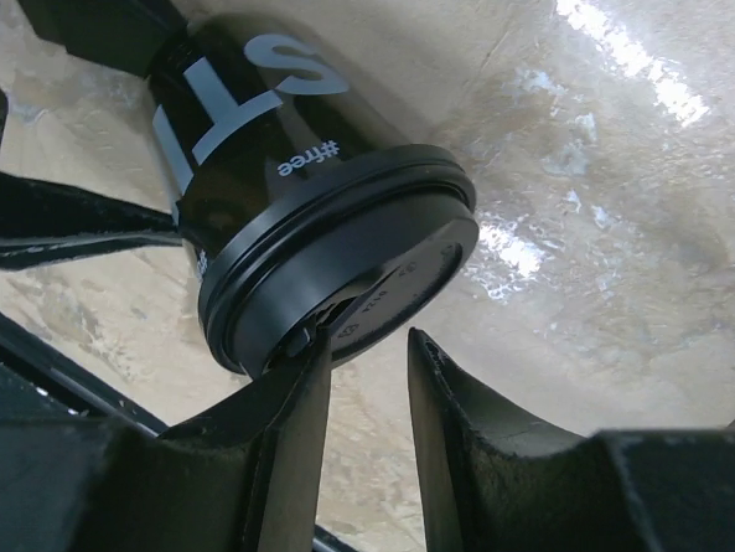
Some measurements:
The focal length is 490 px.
what's the gap in depth from point [252, 222] to point [600, 256]
Report lengths in centimetres. A rough figure will do. Digits only. Answer: 9
How far away from the viewer does point [655, 115] sit in centimetres? A rough figure will do. Digits only. Answer: 17
Measure the straight-line distance from point [630, 385] to point [403, 476]. Report lengths in centimetres. A rough figure will do. Digits only. Answer: 14
Depth to point [630, 385], please. Report lengths in centimetres. A rough figure will do. Digits only. Answer: 22
Distance of point [403, 476] from camera < 20 cm? Answer: no
checking depth order, point [625, 241] or point [6, 143] nearer the camera? Answer: point [625, 241]
